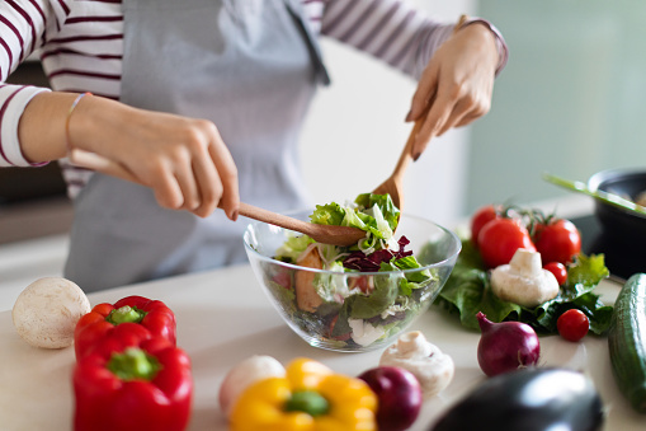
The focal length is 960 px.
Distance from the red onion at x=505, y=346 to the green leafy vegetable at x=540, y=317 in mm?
About 122 millimeters
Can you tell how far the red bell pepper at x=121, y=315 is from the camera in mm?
About 866 millimeters
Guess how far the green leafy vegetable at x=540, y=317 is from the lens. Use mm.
About 964 millimeters
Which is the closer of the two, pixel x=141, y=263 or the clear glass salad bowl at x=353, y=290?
The clear glass salad bowl at x=353, y=290
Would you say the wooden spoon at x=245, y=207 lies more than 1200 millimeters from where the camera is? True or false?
False
